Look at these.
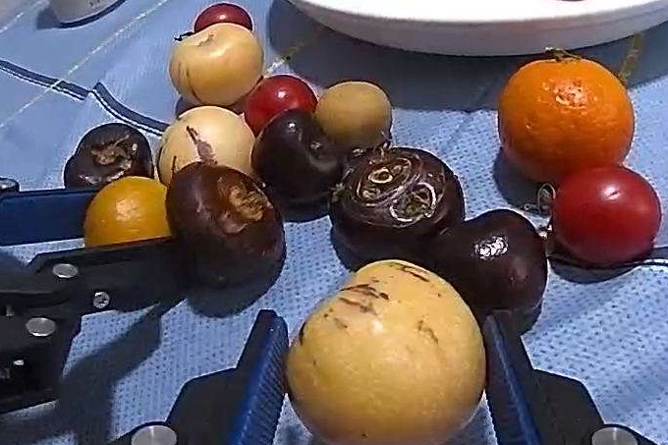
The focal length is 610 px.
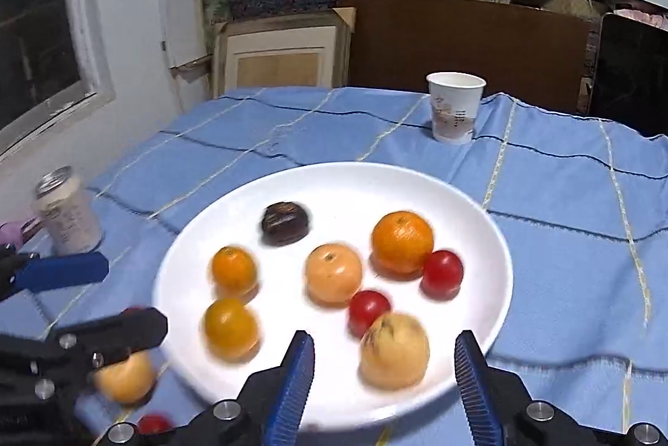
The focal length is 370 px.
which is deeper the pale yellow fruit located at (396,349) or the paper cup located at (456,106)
the paper cup
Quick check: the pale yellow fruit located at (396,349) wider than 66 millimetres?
no
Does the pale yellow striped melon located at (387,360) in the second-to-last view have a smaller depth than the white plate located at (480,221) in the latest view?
yes
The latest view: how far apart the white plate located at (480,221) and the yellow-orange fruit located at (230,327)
197 millimetres
